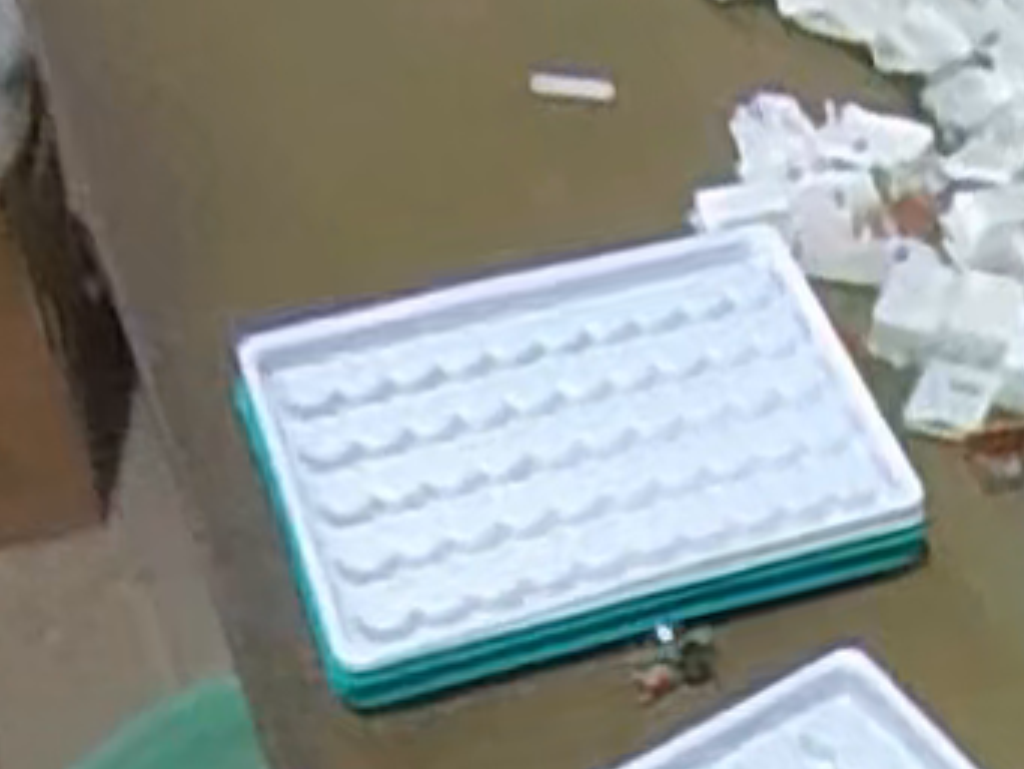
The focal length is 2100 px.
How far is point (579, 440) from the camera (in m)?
0.46
